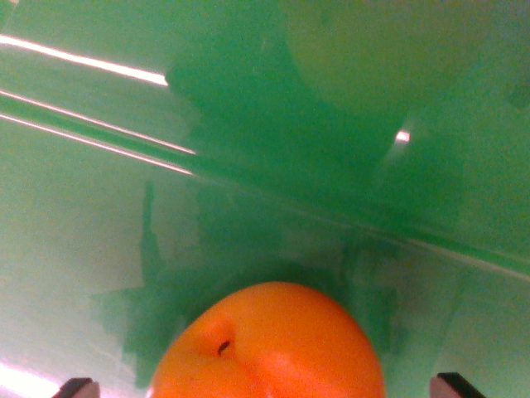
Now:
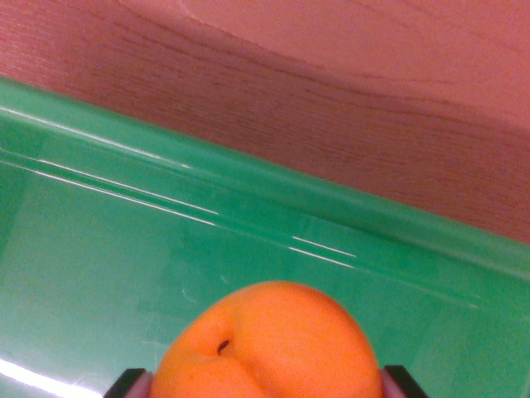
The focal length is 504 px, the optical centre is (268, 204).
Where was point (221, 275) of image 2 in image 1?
[232, 273]
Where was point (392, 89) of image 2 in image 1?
out of view
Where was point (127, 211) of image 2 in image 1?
[64, 156]
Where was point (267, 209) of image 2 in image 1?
[314, 155]
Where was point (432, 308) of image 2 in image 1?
out of view
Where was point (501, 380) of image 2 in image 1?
out of view
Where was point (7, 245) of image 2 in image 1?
out of view
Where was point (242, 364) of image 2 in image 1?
moved
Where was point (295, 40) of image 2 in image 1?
out of view
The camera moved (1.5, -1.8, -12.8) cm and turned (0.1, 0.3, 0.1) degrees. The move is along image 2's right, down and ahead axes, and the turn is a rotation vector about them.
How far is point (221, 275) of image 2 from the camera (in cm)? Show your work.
In image 1: (232, 273)
Lens distortion: small
With the camera's turn undone = (232, 273) rotated by (-0.1, -0.3, -0.1) degrees = (229, 274)
Shift in x = 229 - 221 = 8 px, too small to triangulate
Depth: about 29.3 cm
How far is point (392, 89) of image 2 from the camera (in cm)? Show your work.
In image 1: out of view, so can't triangulate
Depth: about 29.8 cm
